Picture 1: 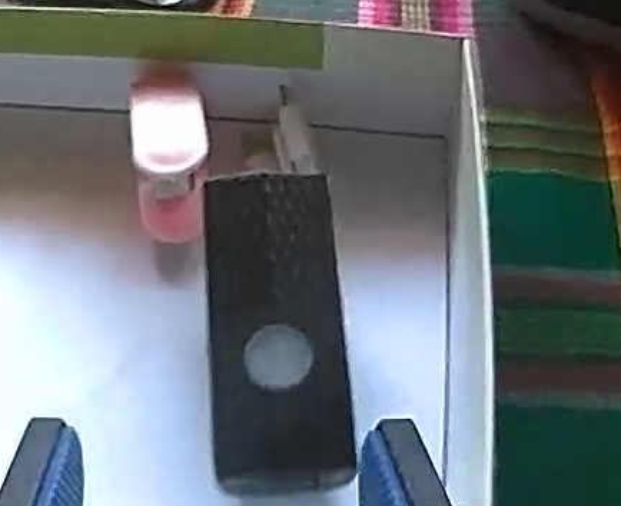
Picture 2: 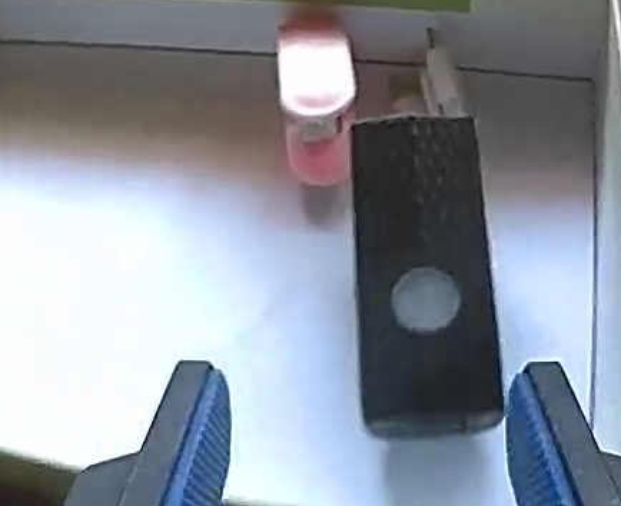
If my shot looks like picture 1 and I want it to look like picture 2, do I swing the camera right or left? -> left
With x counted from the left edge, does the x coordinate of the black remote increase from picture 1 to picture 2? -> yes
